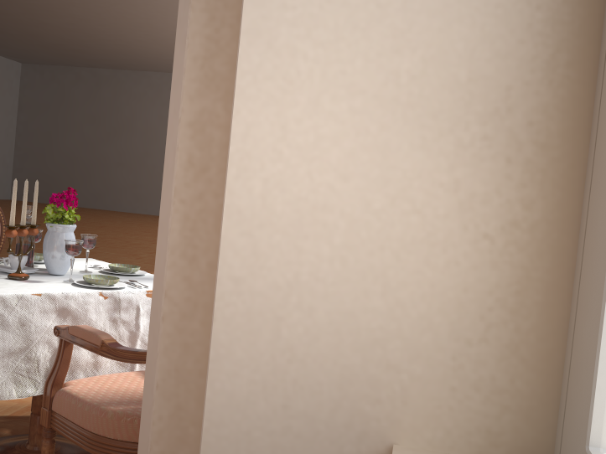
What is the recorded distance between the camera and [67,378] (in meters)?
2.21

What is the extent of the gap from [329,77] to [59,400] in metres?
1.60

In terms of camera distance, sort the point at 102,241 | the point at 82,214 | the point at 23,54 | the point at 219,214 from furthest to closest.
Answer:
the point at 23,54 > the point at 82,214 > the point at 102,241 > the point at 219,214

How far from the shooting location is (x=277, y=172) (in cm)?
76

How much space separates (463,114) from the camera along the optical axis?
2.39ft

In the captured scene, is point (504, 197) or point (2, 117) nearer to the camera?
point (504, 197)

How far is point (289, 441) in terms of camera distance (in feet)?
2.52

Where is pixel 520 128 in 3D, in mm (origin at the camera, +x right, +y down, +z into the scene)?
(208, -94, 722)

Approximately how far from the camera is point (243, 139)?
0.77m

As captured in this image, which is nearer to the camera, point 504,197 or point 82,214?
point 504,197

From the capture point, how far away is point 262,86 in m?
0.76

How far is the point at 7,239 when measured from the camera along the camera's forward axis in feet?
33.2

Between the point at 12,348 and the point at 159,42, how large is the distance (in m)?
14.8

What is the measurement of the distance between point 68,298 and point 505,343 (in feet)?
5.62

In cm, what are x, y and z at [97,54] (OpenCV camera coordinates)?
(-515, -434, 1833)

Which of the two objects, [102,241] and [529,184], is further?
[102,241]

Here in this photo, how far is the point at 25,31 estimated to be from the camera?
52.8 feet

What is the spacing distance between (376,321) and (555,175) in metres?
0.22

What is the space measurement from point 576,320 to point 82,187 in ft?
70.2

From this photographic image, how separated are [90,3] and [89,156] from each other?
861 centimetres

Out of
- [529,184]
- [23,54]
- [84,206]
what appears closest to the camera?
[529,184]

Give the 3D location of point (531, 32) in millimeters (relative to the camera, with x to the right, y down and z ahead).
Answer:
(217, -185, 717)

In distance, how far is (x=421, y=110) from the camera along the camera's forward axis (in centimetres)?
74
